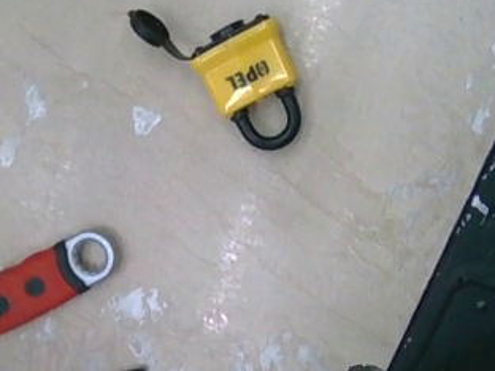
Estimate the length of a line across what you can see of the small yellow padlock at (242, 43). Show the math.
Actual span ≈ 4.5 cm
Endpoints: (205, 82), (269, 16)
Apparent span = sqrt((269 - 205)^2 + (82 - 16)^2) = 92 px
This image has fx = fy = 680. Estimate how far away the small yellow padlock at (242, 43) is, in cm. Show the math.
Distance from the camera = focal length * actual span / apparent span = 680 * 4.5 / 92 = 33.3 cm
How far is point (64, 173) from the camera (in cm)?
41.1
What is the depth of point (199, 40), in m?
0.375
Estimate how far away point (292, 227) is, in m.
0.382
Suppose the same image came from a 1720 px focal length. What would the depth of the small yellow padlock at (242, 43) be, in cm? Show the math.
Distance from the camera = focal length * actual span / apparent span = 1720 * 4.5 / 92 = 84.1 cm
